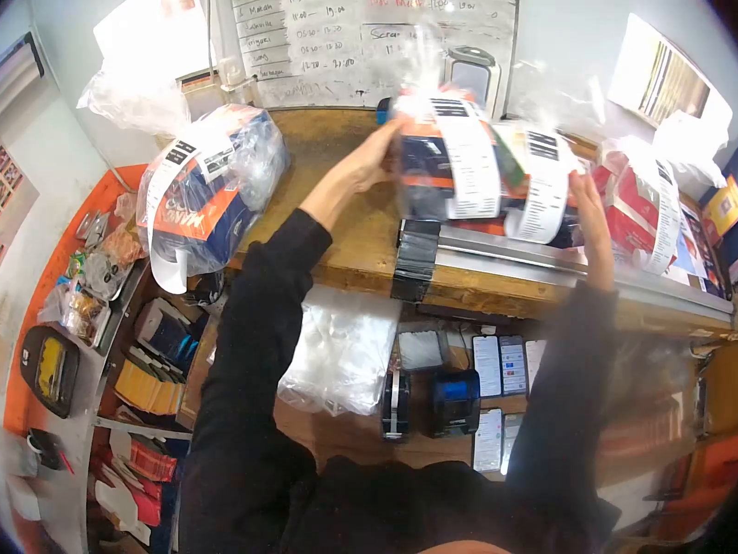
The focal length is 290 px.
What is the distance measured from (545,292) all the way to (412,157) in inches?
9.54

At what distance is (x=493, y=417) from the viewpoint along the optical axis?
598 mm

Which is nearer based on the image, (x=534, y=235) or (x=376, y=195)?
(x=534, y=235)

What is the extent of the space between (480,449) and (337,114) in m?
0.848

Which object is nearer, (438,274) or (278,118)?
(438,274)

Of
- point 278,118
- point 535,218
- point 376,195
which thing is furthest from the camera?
point 278,118

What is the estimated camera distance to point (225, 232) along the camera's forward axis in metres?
0.337

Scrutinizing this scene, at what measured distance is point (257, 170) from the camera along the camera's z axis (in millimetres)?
350

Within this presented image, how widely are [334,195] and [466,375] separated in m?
0.492

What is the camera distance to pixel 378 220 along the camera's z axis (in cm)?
38.8

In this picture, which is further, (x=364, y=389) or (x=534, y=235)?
(x=364, y=389)

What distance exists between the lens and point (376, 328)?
0.684 m

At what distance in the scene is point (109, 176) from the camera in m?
0.982

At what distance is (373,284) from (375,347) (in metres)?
0.330

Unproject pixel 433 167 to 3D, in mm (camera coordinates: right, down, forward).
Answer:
(76, -127, 308)

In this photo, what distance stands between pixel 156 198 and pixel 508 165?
0.437 m

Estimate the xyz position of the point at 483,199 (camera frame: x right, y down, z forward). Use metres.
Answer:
(0.129, -0.085, 0.290)

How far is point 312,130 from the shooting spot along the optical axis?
1.712 ft

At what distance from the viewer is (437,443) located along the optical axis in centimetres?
56.6

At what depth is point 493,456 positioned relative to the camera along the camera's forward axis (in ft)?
1.801

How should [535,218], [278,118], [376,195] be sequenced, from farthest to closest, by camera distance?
[278,118] → [376,195] → [535,218]

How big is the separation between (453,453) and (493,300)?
440 millimetres

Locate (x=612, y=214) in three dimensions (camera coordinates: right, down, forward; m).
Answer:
(0.405, -0.099, 0.332)
